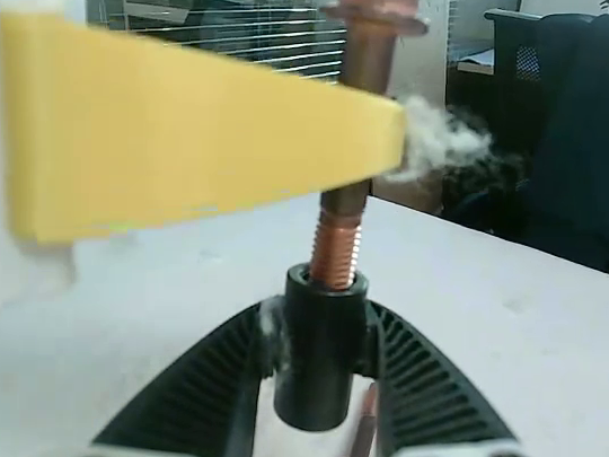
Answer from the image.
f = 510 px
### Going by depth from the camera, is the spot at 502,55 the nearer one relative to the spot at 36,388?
No

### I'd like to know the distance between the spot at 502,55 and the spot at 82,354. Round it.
60 centimetres or so.

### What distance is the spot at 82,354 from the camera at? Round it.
Depth: 32 centimetres.

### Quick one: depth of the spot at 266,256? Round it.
It's 42 centimetres away.

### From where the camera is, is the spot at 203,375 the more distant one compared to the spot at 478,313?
No

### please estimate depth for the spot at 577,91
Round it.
Close to 55 centimetres.

